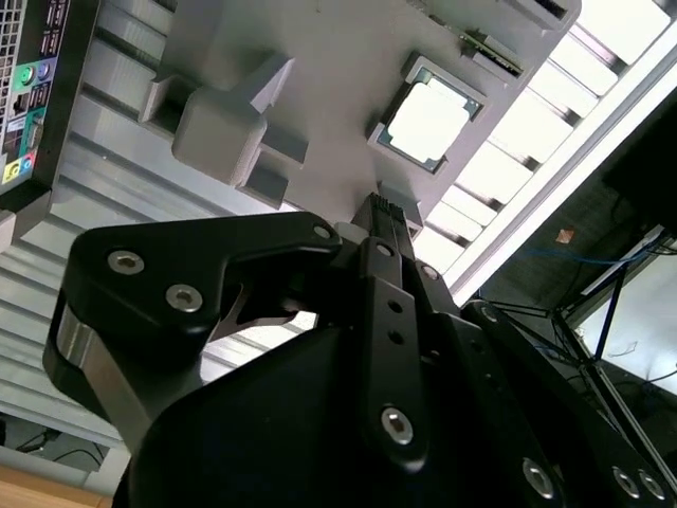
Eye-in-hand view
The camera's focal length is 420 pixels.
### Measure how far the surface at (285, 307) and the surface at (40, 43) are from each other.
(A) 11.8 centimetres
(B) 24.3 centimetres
B

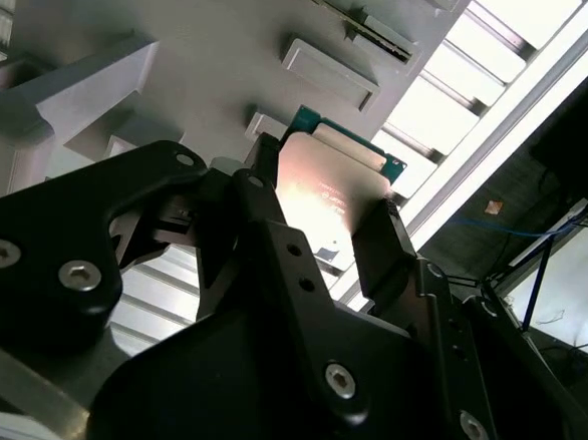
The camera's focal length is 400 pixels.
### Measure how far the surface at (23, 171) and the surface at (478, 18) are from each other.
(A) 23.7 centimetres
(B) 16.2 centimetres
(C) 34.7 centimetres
A

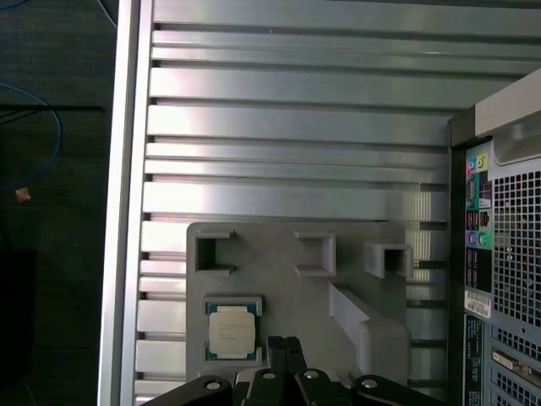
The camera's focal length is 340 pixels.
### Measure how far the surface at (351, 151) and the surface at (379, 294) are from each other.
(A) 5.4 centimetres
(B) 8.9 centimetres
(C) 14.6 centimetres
C

